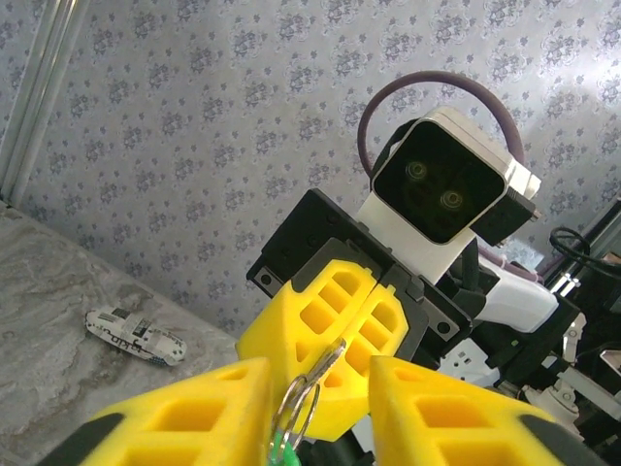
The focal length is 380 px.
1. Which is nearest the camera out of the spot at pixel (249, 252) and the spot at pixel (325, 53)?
spot at pixel (325, 53)
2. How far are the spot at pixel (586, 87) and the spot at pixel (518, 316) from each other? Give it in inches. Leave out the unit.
18.4
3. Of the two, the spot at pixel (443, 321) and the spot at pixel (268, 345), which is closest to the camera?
spot at pixel (268, 345)
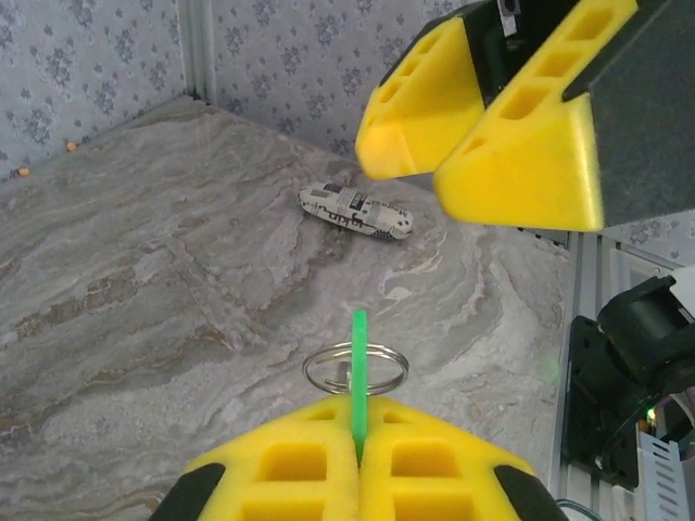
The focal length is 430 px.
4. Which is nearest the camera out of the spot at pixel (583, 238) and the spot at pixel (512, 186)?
spot at pixel (512, 186)
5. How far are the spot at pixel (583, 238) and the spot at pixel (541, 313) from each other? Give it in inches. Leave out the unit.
8.3
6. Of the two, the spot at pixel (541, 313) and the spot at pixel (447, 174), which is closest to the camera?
spot at pixel (447, 174)
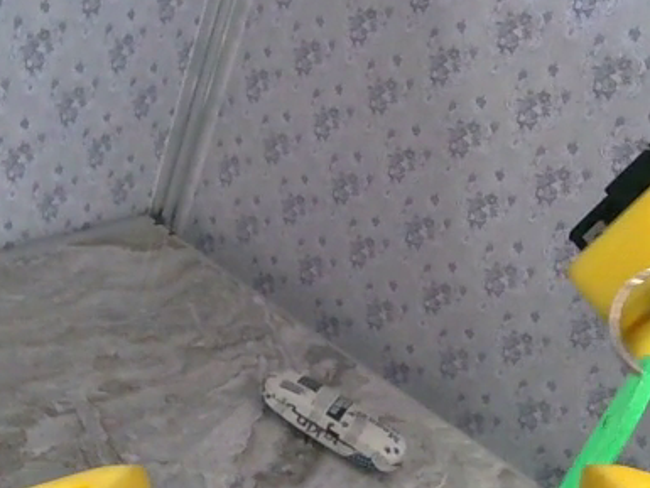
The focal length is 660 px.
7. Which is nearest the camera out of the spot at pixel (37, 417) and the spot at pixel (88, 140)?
spot at pixel (37, 417)
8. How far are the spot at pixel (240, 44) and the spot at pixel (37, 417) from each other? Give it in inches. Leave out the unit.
21.5
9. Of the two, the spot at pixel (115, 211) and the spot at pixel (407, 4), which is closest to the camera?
spot at pixel (407, 4)
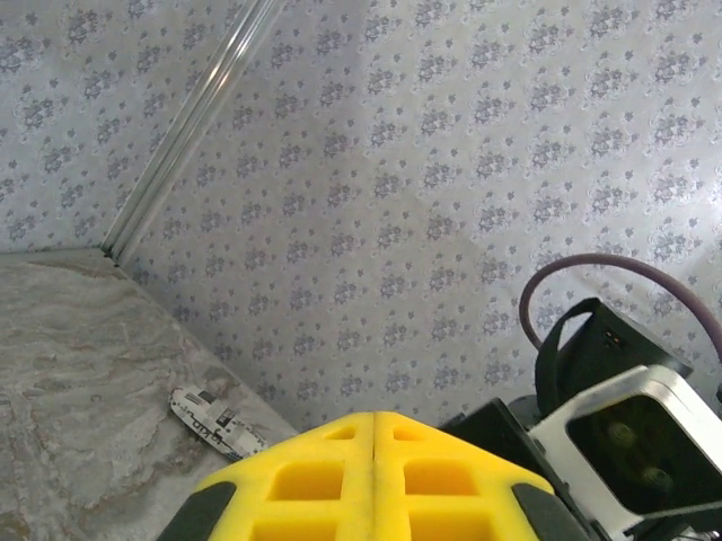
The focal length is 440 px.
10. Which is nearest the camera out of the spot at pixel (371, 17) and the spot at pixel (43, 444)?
spot at pixel (43, 444)
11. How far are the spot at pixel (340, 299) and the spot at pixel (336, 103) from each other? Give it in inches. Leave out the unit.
13.6
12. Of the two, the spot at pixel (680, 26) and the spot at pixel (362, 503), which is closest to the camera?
spot at pixel (362, 503)
